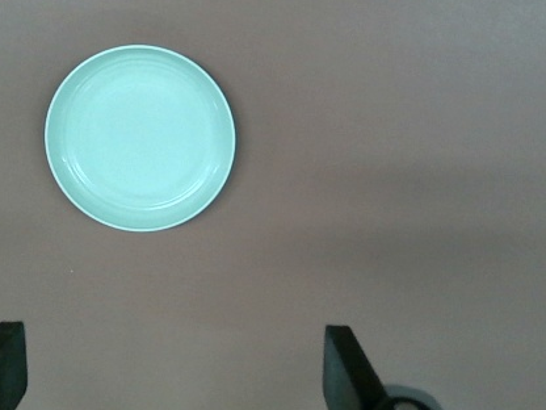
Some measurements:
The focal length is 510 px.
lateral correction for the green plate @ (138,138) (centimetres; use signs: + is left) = 6.7
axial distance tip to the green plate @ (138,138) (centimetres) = 39.6
